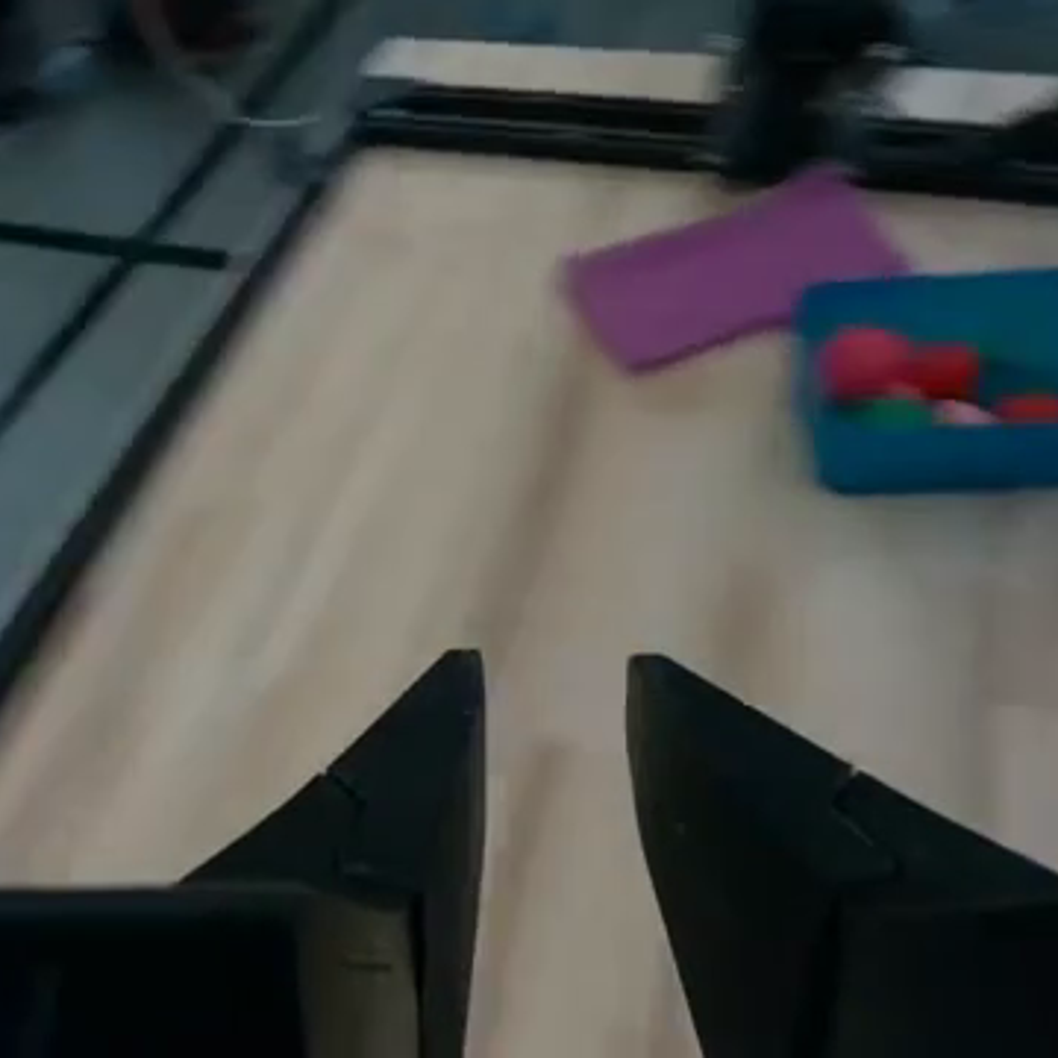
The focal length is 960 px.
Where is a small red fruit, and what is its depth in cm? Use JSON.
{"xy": [862, 357], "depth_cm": 59.5}
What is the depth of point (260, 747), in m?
0.522
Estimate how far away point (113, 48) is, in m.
2.778
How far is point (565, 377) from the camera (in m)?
0.674
